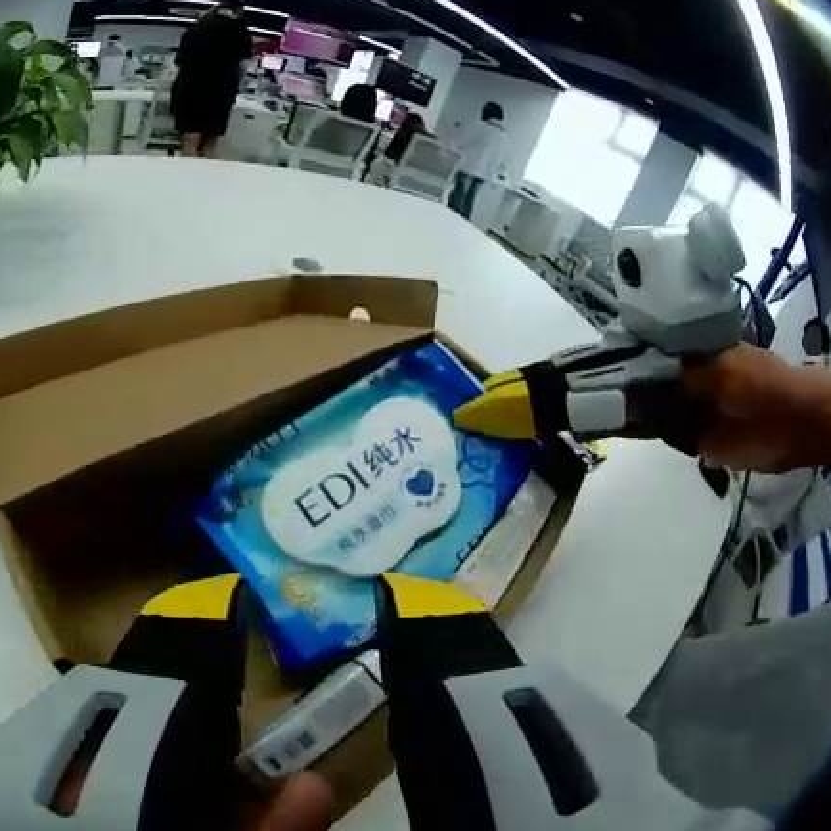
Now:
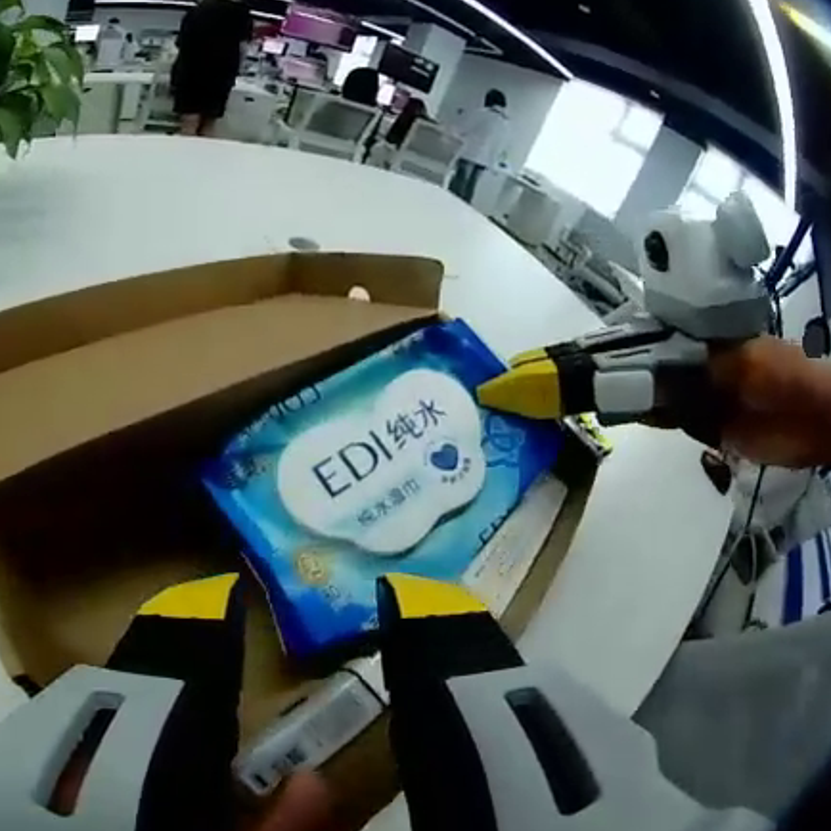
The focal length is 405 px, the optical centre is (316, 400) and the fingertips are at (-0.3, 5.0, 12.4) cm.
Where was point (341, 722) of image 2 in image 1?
[350, 707]
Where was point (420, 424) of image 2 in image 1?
[396, 452]
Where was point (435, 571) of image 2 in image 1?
[428, 576]
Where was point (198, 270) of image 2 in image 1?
[205, 294]
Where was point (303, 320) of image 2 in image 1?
[306, 342]
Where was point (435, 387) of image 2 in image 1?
[412, 414]
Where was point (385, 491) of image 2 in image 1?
[363, 518]
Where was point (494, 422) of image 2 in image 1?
[471, 443]
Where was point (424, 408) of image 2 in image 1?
[399, 436]
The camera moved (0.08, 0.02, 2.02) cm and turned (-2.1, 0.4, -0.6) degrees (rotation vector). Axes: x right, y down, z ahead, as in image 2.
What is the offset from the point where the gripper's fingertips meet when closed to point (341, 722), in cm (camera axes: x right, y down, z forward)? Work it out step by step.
Match in image 1: (350, 707)
Lens distortion: too large to triangulate
Depth by eye: about 13.1 cm
Right of the camera: about 1.1 cm
Down from the camera: about 13.6 cm
Offset = (right, down, depth) - fingertips = (1.1, 13.6, 13.1) - (-0.3, 5.0, 12.4) = (1.4, 8.6, 0.7) cm
Is that point where the fingertips would close? no
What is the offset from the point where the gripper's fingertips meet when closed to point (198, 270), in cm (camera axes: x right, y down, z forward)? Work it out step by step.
Match in image 1: (205, 294)
Lens distortion: small
Without the rotation = (205, 294) rotated by (2.1, -0.4, 0.6) degrees = (202, 277)
Disparity in y = 277 - 270 = 7 px, too small to triangulate
Depth by eye: about 29.5 cm
Right of the camera: about -9.2 cm
Down from the camera: about -10.1 cm
Offset = (right, down, depth) - fingertips = (-9.2, -10.1, 29.5) - (-0.3, 5.0, 12.4) = (-8.9, -15.1, 17.1) cm
Is that point where the fingertips would close? no
